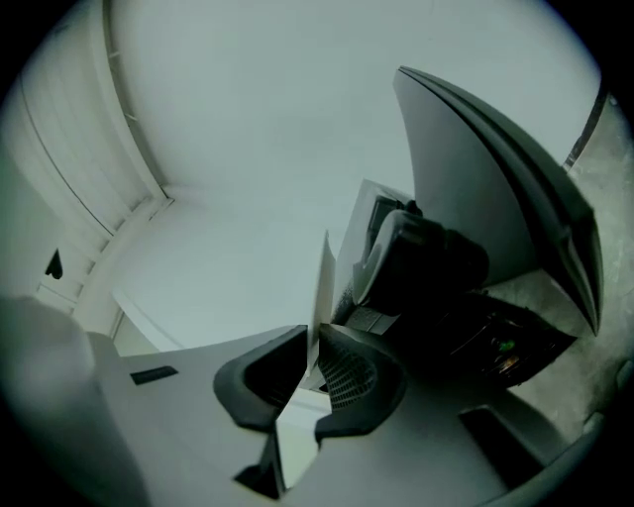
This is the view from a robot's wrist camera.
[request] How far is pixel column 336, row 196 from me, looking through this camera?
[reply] ~0.75 metres
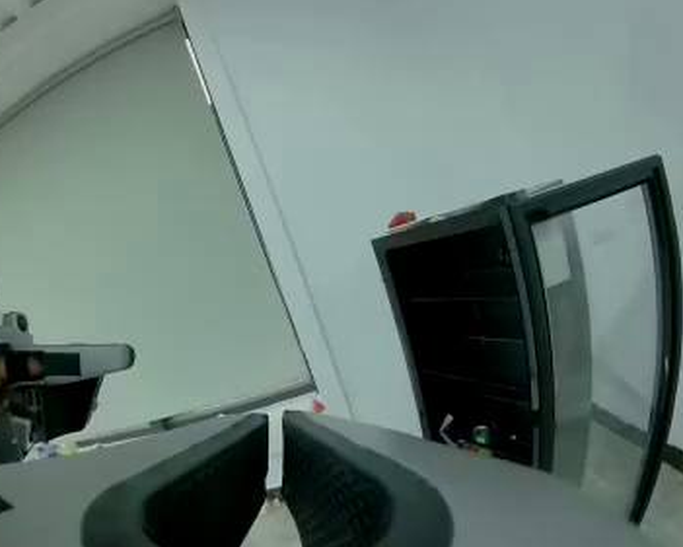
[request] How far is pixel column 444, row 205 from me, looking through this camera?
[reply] ~1.19 metres
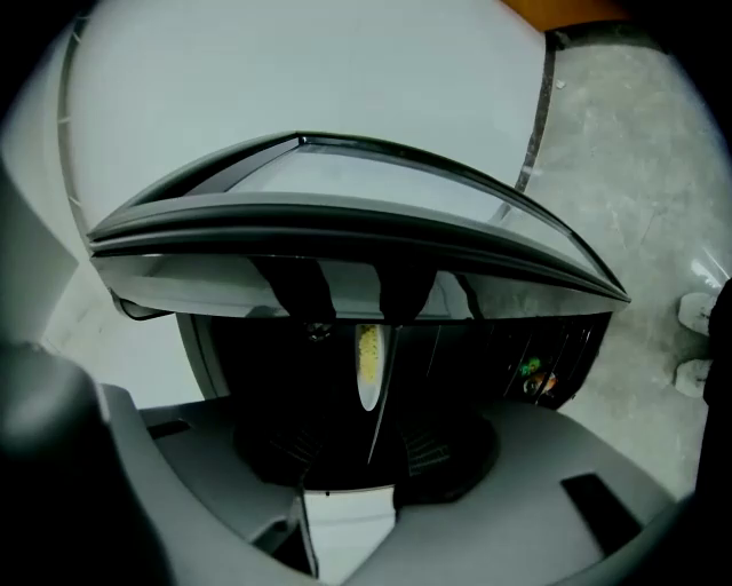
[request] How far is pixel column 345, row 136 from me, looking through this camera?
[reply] ~0.29 metres
